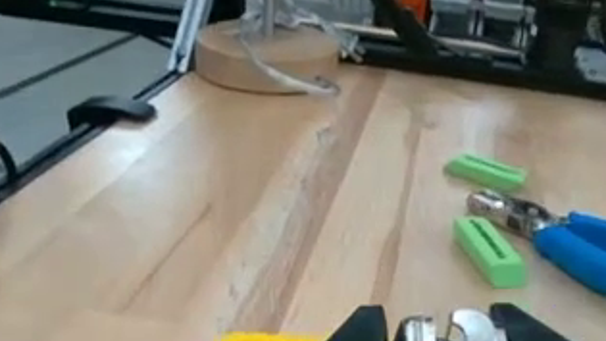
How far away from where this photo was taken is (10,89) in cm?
292.4

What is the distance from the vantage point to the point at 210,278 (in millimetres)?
320

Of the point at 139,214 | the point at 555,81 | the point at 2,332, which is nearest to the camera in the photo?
the point at 2,332

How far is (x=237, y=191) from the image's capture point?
0.407 meters

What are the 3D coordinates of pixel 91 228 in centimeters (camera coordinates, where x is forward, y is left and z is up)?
(35.8, 11.6, -3.3)

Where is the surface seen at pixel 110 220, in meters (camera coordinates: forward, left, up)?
(0.367, 0.108, -0.029)

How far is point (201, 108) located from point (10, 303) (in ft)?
0.875

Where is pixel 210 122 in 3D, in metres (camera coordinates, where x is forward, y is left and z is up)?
(0.508, 0.071, 0.037)

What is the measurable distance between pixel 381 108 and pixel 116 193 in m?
0.258

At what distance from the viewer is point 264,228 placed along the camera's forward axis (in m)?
0.369

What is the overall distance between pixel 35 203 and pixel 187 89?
0.721ft

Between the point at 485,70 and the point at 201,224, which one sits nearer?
the point at 201,224

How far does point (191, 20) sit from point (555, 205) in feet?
1.315

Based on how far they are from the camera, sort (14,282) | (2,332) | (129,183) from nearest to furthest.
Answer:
(2,332), (14,282), (129,183)

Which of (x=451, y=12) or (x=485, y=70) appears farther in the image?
(x=451, y=12)

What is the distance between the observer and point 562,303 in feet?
1.026

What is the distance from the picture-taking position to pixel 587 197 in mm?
426

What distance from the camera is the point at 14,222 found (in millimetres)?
360

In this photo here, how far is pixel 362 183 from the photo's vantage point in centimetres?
42.5

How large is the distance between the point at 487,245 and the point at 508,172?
113 millimetres

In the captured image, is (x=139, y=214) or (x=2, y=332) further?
(x=139, y=214)

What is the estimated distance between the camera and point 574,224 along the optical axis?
36.1 centimetres

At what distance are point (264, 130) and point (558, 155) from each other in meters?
0.239
